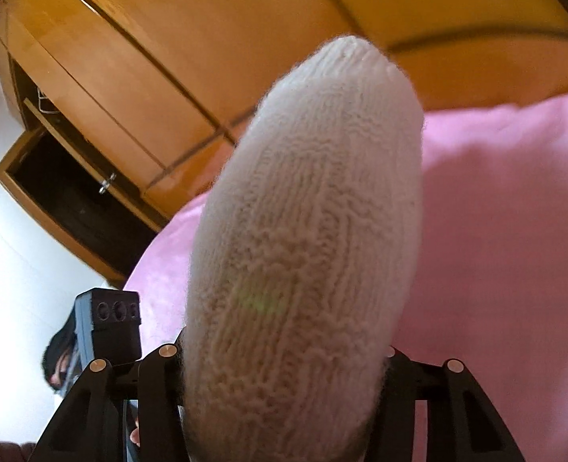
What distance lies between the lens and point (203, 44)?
35.3 cm

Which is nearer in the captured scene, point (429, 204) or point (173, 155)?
point (429, 204)

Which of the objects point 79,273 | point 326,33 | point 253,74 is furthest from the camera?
point 79,273

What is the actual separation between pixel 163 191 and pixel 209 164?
1.278 ft

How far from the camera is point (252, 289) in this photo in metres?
0.061

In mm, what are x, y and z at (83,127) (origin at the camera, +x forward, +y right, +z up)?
(730, -853, 461)

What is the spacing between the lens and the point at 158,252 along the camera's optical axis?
672 mm

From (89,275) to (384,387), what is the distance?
248.9 cm

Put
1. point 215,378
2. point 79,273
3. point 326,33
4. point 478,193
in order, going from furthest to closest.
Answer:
point 79,273, point 326,33, point 478,193, point 215,378

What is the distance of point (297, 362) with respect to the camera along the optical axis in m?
0.054

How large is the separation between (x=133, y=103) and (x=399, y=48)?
66.5 cm

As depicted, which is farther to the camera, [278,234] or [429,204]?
[429,204]

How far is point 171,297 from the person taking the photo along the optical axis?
1.537ft

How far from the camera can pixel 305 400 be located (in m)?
0.051

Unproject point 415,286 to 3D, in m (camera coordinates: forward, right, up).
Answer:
(0.195, 0.118, -0.048)

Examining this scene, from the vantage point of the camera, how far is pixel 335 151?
0.070 metres

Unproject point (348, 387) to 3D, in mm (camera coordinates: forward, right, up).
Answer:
(55, 18, -42)

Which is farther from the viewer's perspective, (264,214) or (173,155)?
(173,155)

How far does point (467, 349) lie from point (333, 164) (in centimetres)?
17.9

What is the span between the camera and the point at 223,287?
65 mm

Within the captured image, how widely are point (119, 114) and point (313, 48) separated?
2.095 ft

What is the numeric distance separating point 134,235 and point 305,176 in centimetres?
241.3

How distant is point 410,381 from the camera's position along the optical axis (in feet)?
0.194
